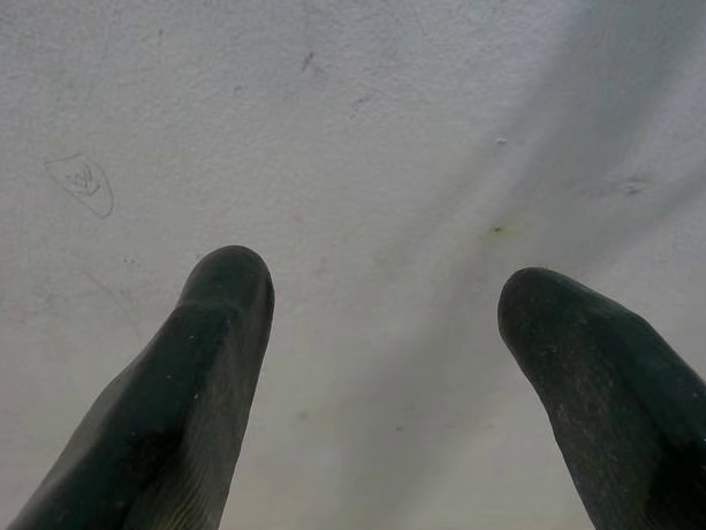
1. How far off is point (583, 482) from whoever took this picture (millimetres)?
It's 75 mm away.
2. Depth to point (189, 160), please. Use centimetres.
23.4 cm, roughly.
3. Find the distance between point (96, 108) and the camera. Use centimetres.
Close to 22.0 cm.
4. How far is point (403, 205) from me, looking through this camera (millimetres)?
Point (403, 205) sits about 250 mm away.
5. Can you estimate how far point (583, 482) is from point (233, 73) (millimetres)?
Around 203 mm.
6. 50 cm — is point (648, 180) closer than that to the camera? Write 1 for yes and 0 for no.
1
